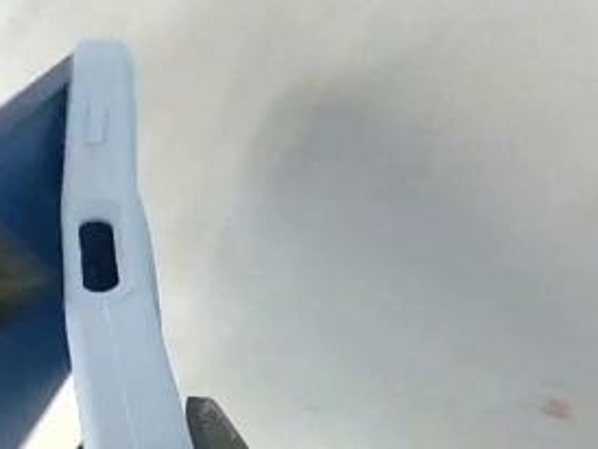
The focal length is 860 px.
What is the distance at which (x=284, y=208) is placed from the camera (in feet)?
0.77

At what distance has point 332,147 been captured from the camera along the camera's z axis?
0.743ft

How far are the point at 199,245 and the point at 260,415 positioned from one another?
0.06m

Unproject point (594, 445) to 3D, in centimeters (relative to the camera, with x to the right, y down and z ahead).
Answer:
(5.7, 4.4, 17.3)

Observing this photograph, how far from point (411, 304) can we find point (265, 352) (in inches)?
1.80

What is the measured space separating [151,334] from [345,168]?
0.426 ft

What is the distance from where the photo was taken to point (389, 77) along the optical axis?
219mm

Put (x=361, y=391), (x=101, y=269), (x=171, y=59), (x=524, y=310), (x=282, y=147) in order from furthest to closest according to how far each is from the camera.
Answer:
(x=171, y=59) > (x=282, y=147) > (x=361, y=391) > (x=524, y=310) > (x=101, y=269)

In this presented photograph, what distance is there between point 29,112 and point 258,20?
4.78 inches

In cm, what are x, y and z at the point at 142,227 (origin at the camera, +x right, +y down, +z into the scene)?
(-2.1, 0.0, 11.2)

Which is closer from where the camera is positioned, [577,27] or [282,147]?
[577,27]

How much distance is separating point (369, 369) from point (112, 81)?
0.10m

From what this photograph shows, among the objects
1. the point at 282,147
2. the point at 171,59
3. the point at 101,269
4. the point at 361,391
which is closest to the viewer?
the point at 101,269

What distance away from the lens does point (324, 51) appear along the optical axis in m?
0.23

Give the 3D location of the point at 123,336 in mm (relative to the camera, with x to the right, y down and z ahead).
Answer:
(-21, 13, 98)

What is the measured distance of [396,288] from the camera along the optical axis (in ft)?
0.68

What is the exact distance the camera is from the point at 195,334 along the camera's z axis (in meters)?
0.25

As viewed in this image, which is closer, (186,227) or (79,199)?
(79,199)

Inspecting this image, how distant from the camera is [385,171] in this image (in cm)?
21.5

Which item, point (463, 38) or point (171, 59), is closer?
point (463, 38)

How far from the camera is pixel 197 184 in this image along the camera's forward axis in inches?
10.11

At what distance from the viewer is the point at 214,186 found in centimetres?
25.2

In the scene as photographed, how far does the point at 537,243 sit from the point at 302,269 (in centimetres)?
6.2
